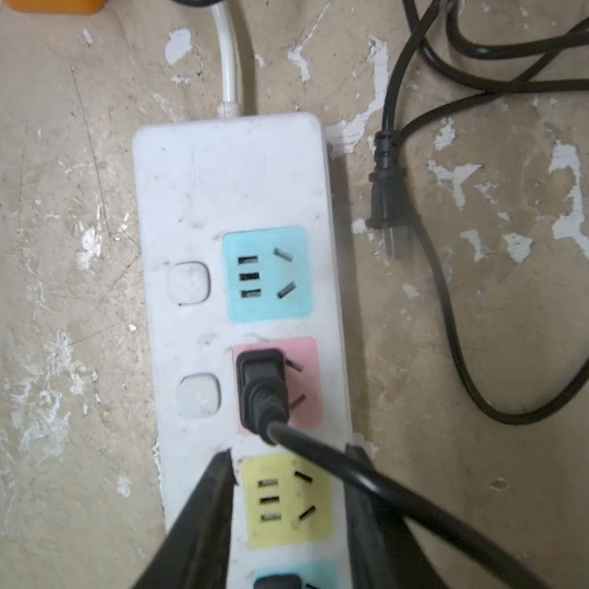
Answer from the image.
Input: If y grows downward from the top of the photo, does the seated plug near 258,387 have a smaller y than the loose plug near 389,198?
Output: No.
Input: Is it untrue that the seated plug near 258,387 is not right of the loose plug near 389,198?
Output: No.
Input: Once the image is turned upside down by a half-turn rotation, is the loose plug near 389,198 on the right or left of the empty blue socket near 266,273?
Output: Left.
